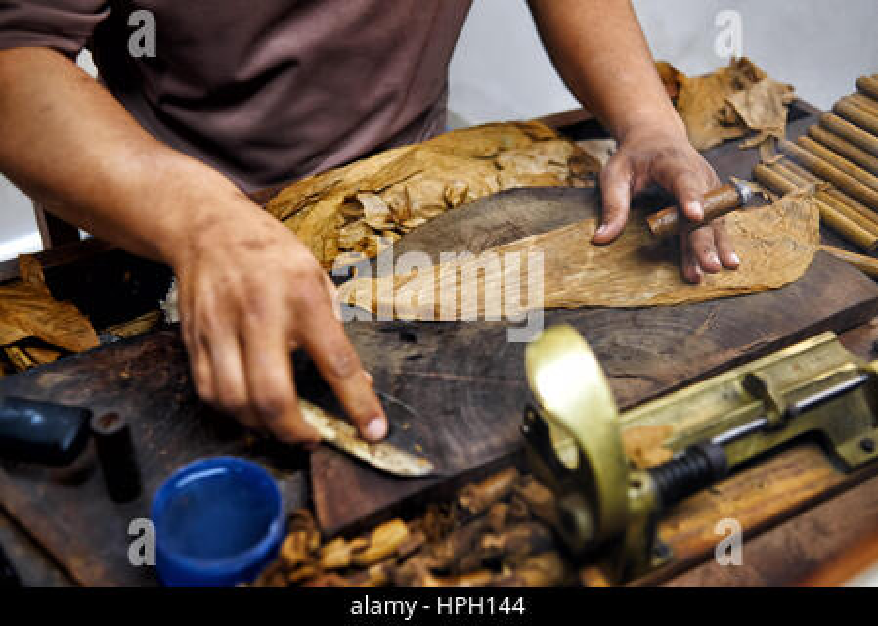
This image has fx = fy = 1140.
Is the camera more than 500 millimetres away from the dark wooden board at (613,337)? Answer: yes
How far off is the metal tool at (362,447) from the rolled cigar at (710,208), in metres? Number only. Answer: 0.334
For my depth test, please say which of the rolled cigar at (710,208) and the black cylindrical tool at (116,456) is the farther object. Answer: rolled cigar
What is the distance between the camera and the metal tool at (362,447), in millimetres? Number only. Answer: 768
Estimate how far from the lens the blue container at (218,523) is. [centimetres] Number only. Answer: 71.4
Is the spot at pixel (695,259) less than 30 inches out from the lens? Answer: no
